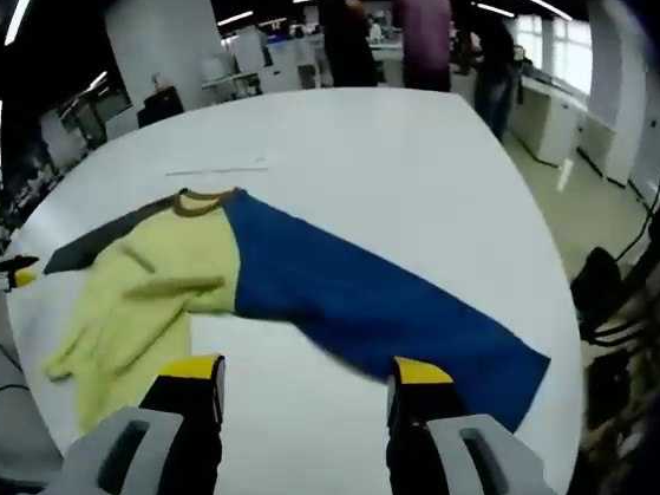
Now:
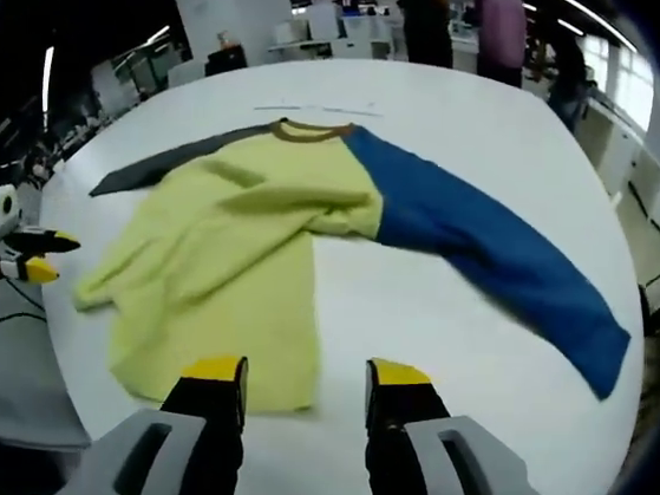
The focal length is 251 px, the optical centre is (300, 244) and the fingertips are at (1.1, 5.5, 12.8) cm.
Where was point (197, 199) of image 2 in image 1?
[117, 282]
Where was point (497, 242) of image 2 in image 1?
[350, 301]
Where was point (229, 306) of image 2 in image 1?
[141, 375]
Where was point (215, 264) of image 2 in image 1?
[128, 344]
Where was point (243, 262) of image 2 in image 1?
[147, 340]
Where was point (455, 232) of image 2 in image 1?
[302, 299]
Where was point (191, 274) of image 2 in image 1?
[114, 354]
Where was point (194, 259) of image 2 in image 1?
[113, 342]
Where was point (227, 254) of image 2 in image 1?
[135, 336]
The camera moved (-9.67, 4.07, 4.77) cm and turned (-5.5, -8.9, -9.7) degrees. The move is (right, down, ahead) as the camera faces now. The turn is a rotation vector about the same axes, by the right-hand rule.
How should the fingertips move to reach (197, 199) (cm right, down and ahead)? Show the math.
In image 1: (117, 282)
Lens distortion: too large to triangulate
Estimated depth ≈ 28.6 cm
Right of the camera ≈ -12.6 cm
Down from the camera ≈ -5.6 cm
From the fingertips = (right, down, depth) - fingertips = (-12.6, -5.6, 28.6) - (1.1, 5.5, 12.8) = (-13.7, -11.1, 15.8) cm
Between the fingers? no
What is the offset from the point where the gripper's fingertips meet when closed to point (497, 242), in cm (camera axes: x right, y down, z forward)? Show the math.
In image 1: (350, 301)
Lens distortion: too large to triangulate
Estimated depth ≈ 16.4 cm
Right of the camera ≈ 16.6 cm
Down from the camera ≈ -0.1 cm
From the fingertips = (right, down, depth) - fingertips = (16.6, -0.1, 16.4) - (1.1, 5.5, 12.8) = (15.5, -5.6, 3.6) cm
Between the fingers? no
